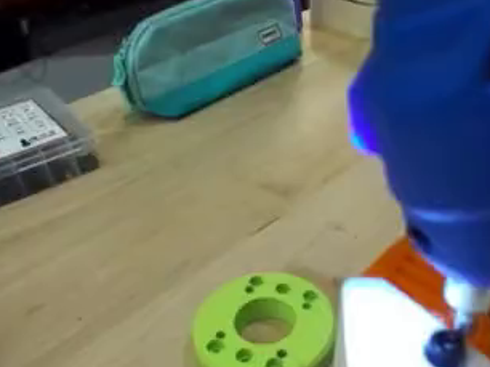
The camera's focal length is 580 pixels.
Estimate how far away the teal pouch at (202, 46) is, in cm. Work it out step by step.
Physical size ≈ 10.2 cm
Endpoints: (182, 4), (226, 95)
Apparent size = √((226 - 182)² + (95 - 4)²) = 101 px
Distance = focal length × physical size / apparent size = 580 × 10.2 / 101 = 58.6 cm
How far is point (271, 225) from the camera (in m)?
0.469
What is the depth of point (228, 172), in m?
0.529
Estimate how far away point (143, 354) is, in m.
0.367
